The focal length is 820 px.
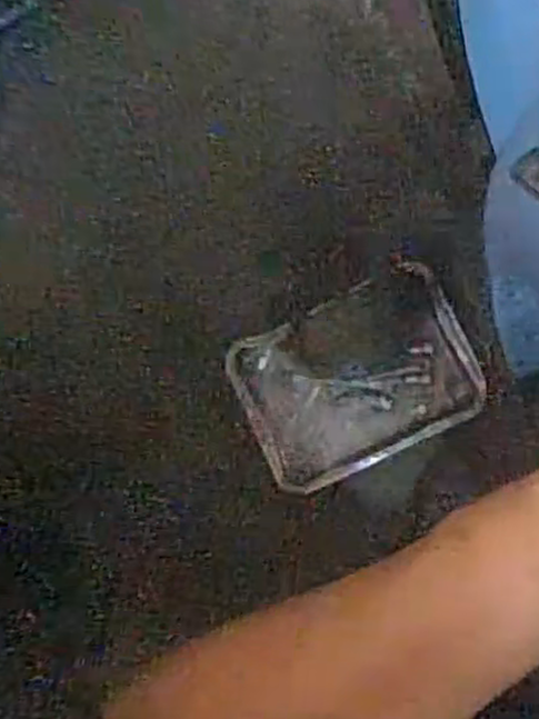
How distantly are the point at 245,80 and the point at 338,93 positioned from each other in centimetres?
14.9

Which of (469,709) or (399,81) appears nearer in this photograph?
(469,709)

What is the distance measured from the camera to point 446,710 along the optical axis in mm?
303

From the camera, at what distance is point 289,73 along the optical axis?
130.8 cm

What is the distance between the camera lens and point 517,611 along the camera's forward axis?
30.0cm

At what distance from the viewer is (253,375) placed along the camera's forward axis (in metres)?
1.24

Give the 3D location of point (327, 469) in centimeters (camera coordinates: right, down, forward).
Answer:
(8.7, 16.4, 120.9)

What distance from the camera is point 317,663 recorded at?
0.30 m

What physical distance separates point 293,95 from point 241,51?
0.10 m

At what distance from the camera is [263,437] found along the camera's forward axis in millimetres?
1226

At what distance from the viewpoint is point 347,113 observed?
130.9 centimetres

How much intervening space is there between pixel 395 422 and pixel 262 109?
54.1cm

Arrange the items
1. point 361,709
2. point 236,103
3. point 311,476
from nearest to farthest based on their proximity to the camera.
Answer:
point 361,709, point 311,476, point 236,103

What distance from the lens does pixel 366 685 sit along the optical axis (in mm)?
299

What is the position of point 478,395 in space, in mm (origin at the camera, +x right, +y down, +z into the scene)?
(312, 54, 1199)

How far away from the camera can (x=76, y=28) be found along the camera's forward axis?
131.6cm

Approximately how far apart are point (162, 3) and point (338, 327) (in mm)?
575

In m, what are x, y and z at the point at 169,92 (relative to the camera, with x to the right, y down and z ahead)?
(-0.156, -0.426, 1.356)

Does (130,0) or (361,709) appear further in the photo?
(130,0)

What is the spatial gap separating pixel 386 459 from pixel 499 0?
647 mm

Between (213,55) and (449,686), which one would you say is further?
(213,55)

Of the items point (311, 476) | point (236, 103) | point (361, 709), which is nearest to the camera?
point (361, 709)

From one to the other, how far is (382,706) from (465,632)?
41 mm
